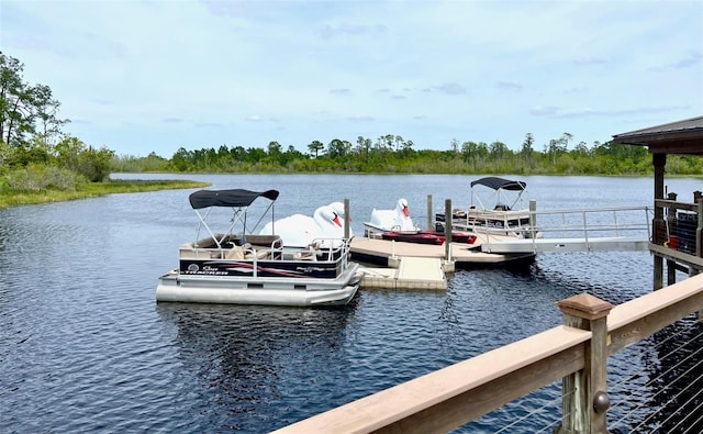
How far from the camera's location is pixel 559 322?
13.5m

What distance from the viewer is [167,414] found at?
8562 mm

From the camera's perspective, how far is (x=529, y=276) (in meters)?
19.0

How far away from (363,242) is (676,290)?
19512 millimetres

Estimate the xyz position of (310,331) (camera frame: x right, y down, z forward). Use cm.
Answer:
(-97, 270, 1277)

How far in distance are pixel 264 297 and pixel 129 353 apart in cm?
402

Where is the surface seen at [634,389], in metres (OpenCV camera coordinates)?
(4.84, 2.95, 9.25)

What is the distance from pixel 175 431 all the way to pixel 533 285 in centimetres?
1289

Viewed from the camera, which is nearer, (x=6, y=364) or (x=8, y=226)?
(x=6, y=364)

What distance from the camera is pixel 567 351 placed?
2283 mm

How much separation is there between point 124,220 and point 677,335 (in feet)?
111

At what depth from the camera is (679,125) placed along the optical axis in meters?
12.4

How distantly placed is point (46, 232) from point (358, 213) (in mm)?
21421

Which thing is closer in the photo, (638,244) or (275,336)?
(275,336)

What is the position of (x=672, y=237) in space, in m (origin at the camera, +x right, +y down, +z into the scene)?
(7.85, 0.51, 13.21)

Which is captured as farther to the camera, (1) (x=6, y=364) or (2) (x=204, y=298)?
(2) (x=204, y=298)

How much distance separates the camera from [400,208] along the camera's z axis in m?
25.1

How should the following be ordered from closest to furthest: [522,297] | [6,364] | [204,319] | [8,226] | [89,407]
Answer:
[89,407]
[6,364]
[204,319]
[522,297]
[8,226]

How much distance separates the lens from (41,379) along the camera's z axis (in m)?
9.92

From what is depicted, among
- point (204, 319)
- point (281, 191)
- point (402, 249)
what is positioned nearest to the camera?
point (204, 319)

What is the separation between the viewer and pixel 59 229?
103 ft

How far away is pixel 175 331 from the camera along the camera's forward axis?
12.7 m

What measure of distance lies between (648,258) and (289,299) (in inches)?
618
